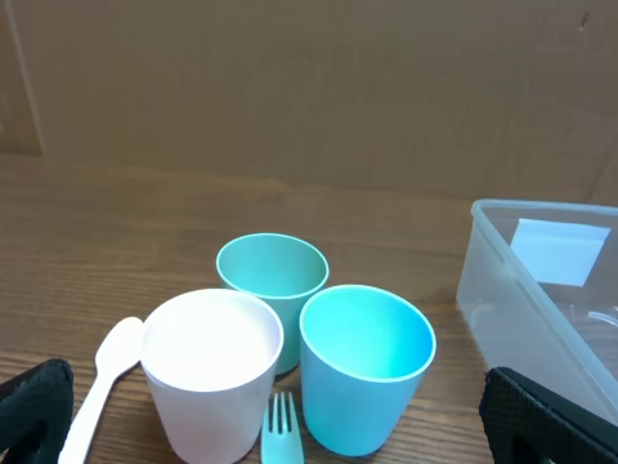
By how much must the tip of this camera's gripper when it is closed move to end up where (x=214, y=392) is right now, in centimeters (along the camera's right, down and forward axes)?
(-3.7, 4.1, 9.7)

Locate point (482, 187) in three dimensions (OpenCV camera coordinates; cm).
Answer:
(24.7, -6.4, 61.6)

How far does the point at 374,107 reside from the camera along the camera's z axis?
0.564m

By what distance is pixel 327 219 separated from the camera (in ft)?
1.735

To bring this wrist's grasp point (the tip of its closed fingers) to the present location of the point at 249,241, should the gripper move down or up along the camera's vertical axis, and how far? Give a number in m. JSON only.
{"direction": "up", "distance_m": 0.027}

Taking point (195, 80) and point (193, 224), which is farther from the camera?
point (195, 80)

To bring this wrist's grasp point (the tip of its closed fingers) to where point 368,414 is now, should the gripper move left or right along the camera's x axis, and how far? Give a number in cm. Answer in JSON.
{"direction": "right", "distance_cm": 3.9}

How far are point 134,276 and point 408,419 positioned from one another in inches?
10.60

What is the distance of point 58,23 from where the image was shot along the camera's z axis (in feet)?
1.712

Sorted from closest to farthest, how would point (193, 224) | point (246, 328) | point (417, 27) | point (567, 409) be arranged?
point (567, 409), point (246, 328), point (193, 224), point (417, 27)

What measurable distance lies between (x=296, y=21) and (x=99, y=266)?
14.49 inches

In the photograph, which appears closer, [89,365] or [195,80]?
[89,365]

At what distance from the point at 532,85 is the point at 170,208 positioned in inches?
18.93

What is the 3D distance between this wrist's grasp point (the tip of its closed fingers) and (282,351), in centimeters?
20.1

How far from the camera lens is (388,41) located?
0.523 meters

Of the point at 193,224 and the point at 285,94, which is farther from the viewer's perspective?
the point at 285,94

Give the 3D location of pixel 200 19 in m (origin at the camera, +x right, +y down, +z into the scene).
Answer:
(-0.137, -0.266, 0.516)

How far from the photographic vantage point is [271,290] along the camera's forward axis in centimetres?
33.0

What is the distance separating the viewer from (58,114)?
22.95 inches

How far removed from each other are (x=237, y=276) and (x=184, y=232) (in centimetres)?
18.2

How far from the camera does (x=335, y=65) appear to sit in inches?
21.21

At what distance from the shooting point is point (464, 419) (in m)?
0.292

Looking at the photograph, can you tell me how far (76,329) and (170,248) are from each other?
136 millimetres

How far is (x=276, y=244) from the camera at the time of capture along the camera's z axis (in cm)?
31.4

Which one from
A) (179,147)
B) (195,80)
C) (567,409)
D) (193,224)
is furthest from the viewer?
(179,147)

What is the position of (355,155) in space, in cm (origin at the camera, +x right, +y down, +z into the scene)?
(6.5, -10.8, 59.8)

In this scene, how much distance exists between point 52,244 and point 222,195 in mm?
216
